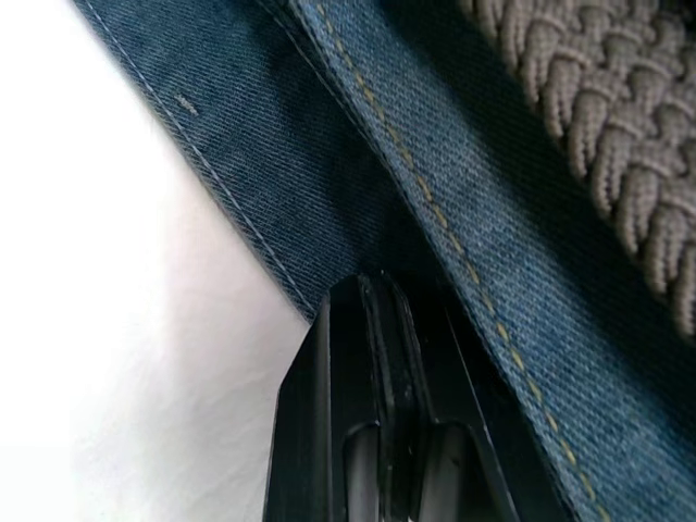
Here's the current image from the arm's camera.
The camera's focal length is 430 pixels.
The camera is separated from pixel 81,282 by 10.5 centimetres.
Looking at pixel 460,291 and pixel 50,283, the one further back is pixel 50,283.
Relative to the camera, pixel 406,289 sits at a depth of 7.7 centimetres.
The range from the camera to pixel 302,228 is 9.7 centimetres.
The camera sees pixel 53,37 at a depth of 12.3 centimetres.
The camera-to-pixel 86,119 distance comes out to 11.6 centimetres.
